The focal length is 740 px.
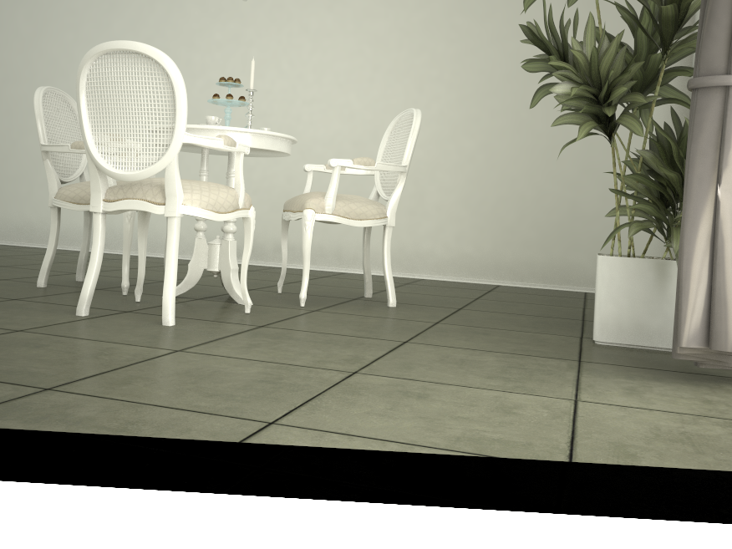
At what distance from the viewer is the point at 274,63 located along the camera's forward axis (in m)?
6.03

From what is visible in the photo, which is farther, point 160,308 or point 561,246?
point 561,246

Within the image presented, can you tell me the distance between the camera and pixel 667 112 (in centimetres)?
518

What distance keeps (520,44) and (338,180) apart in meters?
2.58

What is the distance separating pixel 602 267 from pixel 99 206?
6.61 feet

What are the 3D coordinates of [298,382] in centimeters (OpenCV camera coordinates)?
(-18, 29, 202)

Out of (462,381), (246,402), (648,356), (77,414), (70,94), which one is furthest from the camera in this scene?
(70,94)

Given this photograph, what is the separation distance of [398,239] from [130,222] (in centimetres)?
261

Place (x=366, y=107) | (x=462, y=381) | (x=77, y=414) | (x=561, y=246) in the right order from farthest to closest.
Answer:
(x=366, y=107) > (x=561, y=246) > (x=462, y=381) > (x=77, y=414)

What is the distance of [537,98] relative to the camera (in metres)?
3.17

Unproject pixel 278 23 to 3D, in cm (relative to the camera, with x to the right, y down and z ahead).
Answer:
(-73, -209, 600)

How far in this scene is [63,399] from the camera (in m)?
1.70

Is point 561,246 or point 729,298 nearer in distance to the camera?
point 729,298

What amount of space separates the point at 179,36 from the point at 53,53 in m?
1.33

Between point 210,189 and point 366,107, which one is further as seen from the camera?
point 366,107

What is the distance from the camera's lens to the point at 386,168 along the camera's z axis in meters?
3.69

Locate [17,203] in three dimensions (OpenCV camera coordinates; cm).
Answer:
(-327, -66, 686)

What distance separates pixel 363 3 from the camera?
578 cm

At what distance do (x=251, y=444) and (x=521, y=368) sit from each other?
991 millimetres

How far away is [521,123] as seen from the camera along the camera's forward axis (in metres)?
5.48

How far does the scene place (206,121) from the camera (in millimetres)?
3403

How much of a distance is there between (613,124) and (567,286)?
2733 mm

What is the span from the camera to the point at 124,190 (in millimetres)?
2877
